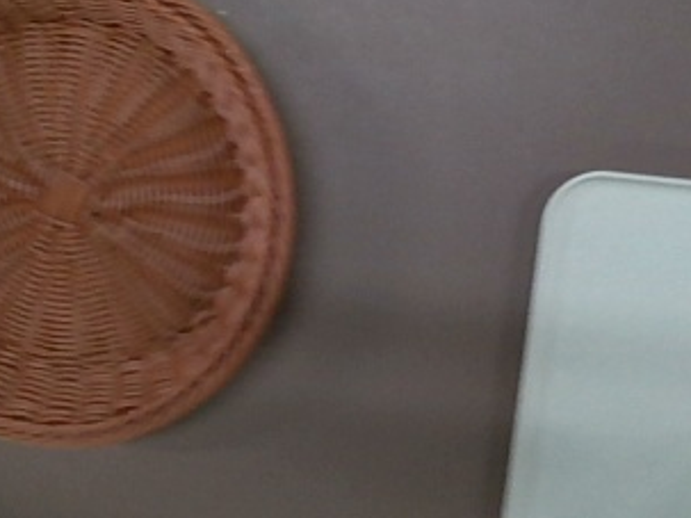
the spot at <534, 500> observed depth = 56.8 cm
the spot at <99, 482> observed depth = 59.4 cm
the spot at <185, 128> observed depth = 54.0 cm
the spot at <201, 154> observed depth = 54.2 cm
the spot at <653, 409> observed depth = 55.4 cm
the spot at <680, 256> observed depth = 53.9 cm
